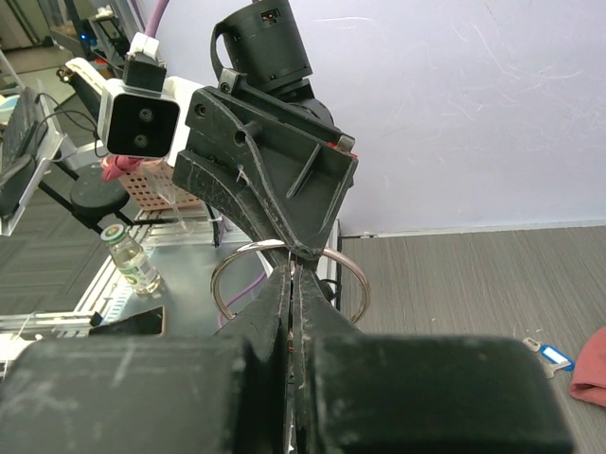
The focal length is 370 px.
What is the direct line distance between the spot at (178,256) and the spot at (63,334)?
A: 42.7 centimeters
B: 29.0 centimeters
B

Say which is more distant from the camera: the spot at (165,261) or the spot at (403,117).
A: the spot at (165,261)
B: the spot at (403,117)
A

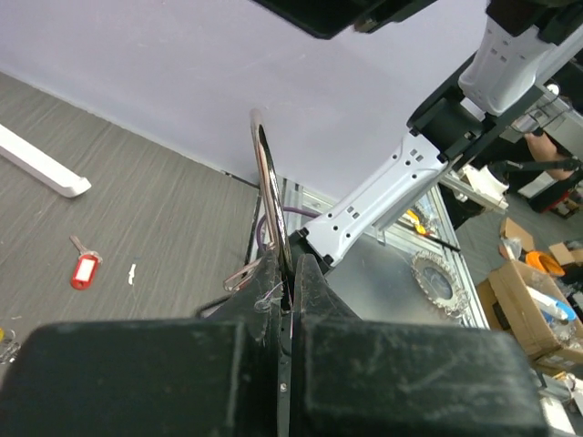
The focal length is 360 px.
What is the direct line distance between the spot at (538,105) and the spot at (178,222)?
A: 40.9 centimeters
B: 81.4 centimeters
B

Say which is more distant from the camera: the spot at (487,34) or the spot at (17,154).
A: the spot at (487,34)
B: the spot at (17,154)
B

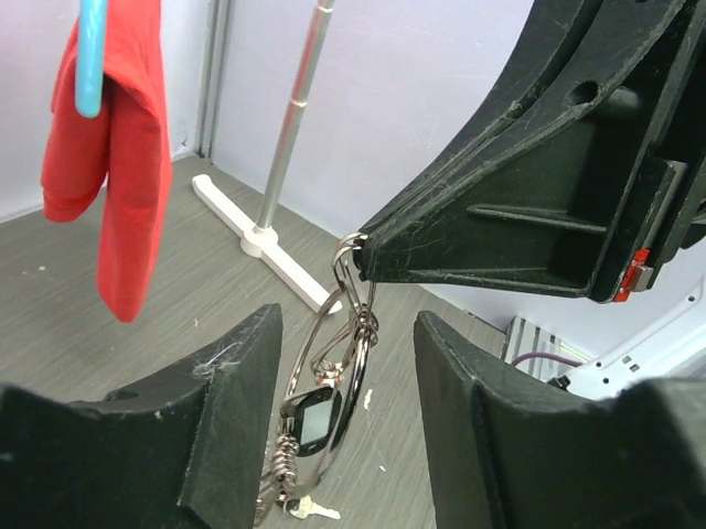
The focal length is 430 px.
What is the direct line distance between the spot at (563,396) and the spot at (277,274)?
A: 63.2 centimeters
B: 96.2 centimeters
A

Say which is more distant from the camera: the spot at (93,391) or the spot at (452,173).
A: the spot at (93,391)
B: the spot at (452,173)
A

